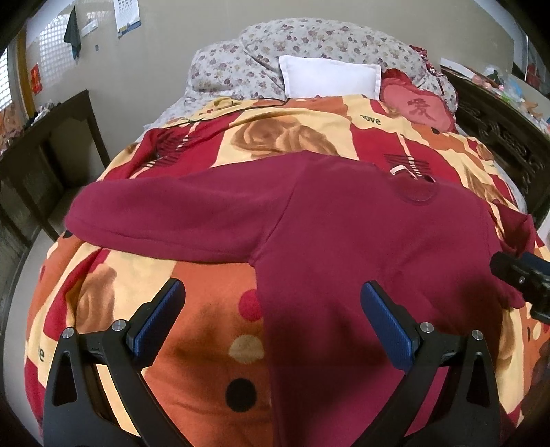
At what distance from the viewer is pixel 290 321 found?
16.9cm

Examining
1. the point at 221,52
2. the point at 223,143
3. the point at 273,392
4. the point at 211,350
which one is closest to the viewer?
the point at 273,392

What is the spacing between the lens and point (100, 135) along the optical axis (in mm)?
1132

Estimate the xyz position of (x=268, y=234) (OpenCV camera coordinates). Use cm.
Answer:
(-0.4, 0.9, 21.1)

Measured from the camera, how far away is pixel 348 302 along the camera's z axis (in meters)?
0.170

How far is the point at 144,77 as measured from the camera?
35.00 inches

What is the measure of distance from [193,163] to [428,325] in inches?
13.76

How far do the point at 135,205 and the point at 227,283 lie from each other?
0.147 meters

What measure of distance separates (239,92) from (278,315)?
0.831 meters

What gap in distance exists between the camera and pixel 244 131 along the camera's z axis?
34.5cm

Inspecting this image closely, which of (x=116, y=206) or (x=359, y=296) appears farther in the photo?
(x=116, y=206)

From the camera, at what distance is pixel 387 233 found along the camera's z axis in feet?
0.689

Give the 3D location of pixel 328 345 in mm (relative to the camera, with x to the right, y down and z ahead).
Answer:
(47, 100, 151)

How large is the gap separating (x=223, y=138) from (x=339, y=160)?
0.202 metres

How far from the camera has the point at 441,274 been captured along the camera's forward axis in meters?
0.182

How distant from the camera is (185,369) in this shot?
0.145 m

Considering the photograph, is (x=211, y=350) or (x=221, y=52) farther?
(x=221, y=52)
